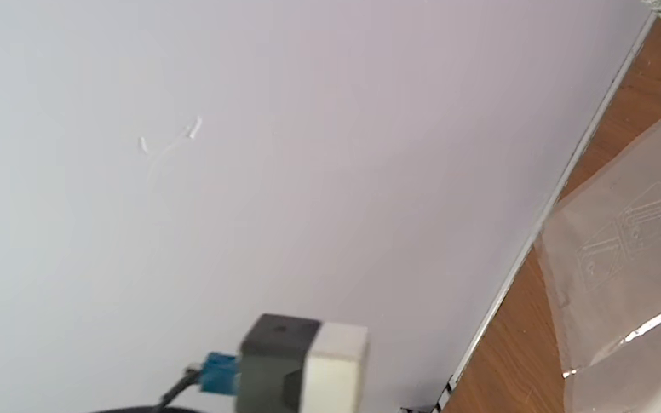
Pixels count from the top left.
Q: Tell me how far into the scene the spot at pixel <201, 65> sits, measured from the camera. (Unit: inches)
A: about 21.5 inches
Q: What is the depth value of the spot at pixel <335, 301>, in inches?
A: about 25.7 inches
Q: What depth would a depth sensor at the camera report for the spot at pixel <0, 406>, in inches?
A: about 25.2 inches
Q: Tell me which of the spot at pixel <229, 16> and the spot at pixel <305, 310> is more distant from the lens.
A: the spot at pixel <305, 310>
